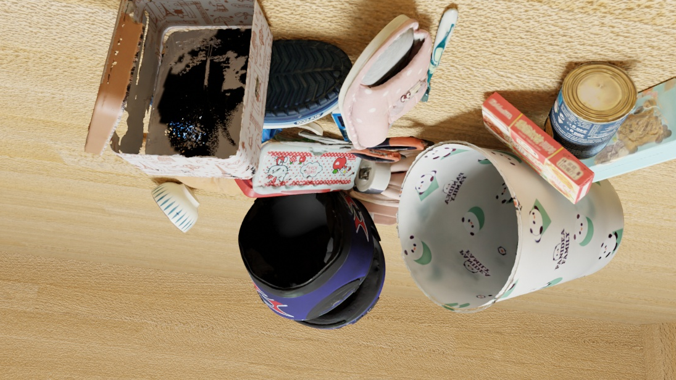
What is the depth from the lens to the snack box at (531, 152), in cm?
69.7
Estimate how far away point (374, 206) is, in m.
1.130
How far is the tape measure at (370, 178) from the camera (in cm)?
93.3
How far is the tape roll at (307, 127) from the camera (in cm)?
87.3
